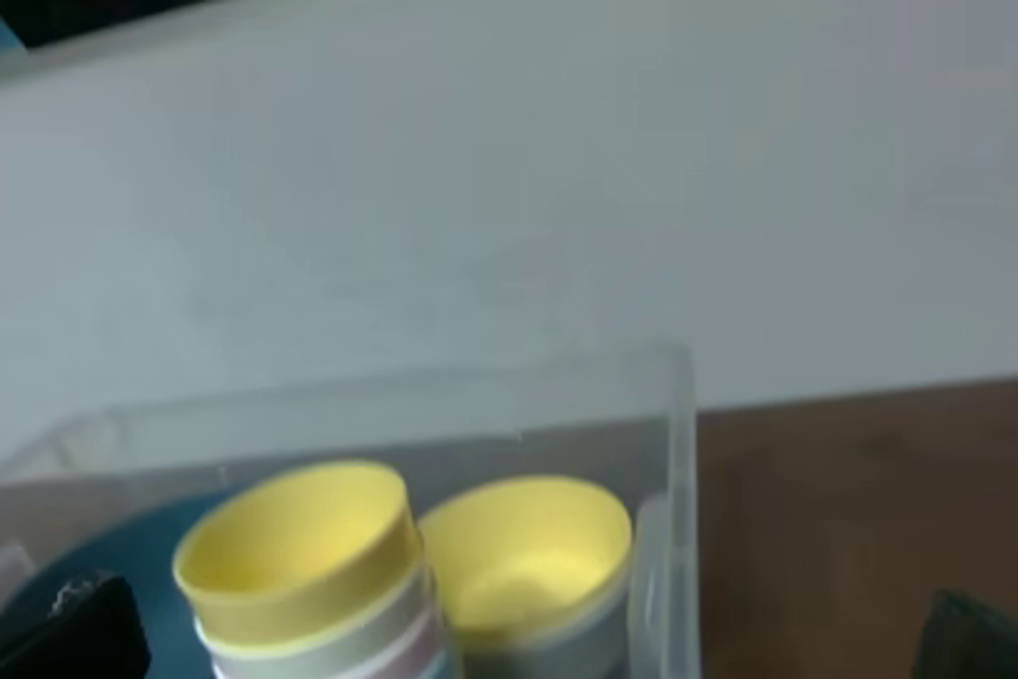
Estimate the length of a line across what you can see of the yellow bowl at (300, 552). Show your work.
True size ≈ 6.8 cm
Opposite edges: (194, 605), (406, 499)
Apparent size = √((406 − 194)² + (605 − 499)²) = 237 px
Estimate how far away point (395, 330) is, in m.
0.655
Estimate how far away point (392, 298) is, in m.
0.645
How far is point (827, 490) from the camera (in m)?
0.495
